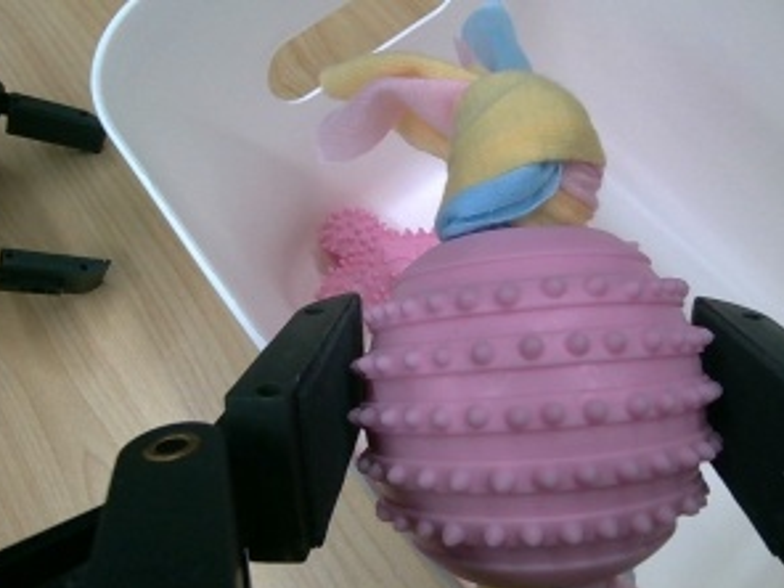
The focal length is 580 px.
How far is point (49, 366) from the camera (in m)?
0.270
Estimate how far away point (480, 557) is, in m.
0.075
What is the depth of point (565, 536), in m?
0.071
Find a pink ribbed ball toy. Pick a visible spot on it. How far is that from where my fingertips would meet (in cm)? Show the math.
Where the fingertips would meet: at (524, 351), depth ≈ 11.2 cm
Pink ribbed ball toy: at (531, 414), depth ≈ 7.1 cm
Forward = object depth - fingertip depth = 7.1 - 11.2 = -4.1 cm
Right of the fingertips ≈ -0.2 cm
Down from the fingertips ≈ 0.5 cm
Distance = √(forward² + right² + down²) = √((-4.1)² + (-0.2)² + 0.5²) = 4.1 cm
